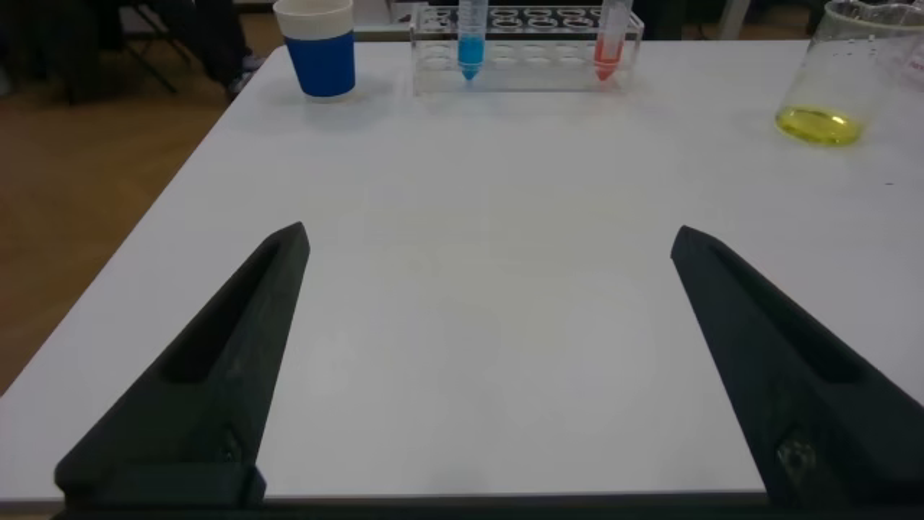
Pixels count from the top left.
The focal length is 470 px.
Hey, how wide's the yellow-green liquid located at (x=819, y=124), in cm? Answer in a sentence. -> In reality, the yellow-green liquid located at (x=819, y=124) is 3.0 centimetres wide.
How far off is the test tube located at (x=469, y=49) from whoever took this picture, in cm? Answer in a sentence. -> The depth of the test tube located at (x=469, y=49) is 48.5 centimetres.
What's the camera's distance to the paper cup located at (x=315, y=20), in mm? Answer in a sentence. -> Relative to the camera, the paper cup located at (x=315, y=20) sits at a depth of 434 millimetres.
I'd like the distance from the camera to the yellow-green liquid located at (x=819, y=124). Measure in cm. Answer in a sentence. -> The yellow-green liquid located at (x=819, y=124) appears at a camera distance of 42.1 centimetres.
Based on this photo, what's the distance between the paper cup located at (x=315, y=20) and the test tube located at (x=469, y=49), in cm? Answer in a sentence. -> The paper cup located at (x=315, y=20) and the test tube located at (x=469, y=49) sit about 15.5 centimetres from each other.
